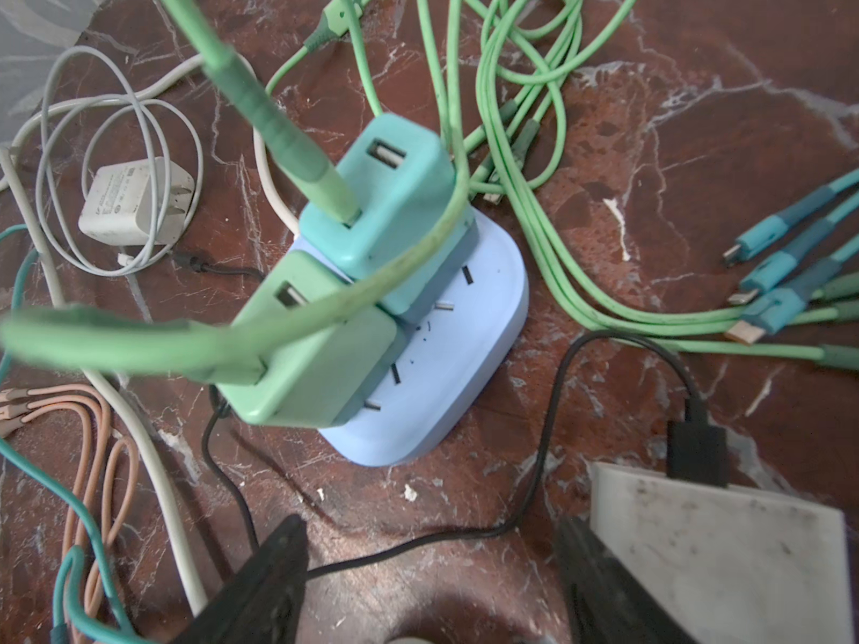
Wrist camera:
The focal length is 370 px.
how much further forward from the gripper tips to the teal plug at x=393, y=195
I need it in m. Around 0.03 metres
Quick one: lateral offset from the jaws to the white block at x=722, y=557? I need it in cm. Right by 8 centimetres
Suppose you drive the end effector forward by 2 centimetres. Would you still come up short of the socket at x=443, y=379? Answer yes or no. Yes
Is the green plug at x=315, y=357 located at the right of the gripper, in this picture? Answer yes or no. No
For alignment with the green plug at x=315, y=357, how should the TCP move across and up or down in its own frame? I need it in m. Left by 0.03 metres, then up by 0.04 metres
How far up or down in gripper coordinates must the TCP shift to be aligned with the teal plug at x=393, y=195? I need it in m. Up by 0.07 metres
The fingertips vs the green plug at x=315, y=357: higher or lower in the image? Lower
